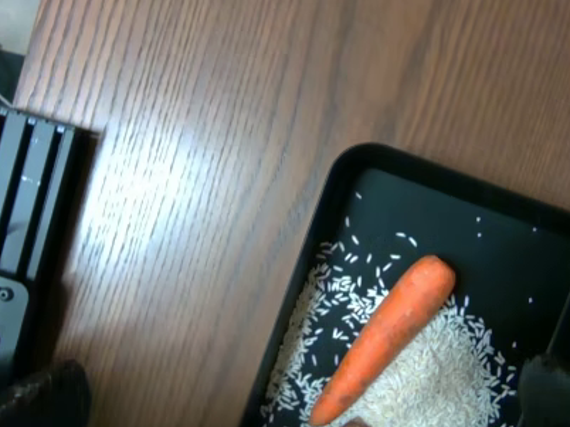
Question: Does the carrot lie within pixel columns width / 2 to width?
1. no 2. yes
Answer: 2.

Question: Going by the picture, should the carrot be shifted right or left to make it more off-centre?
1. right 2. left
Answer: 1.

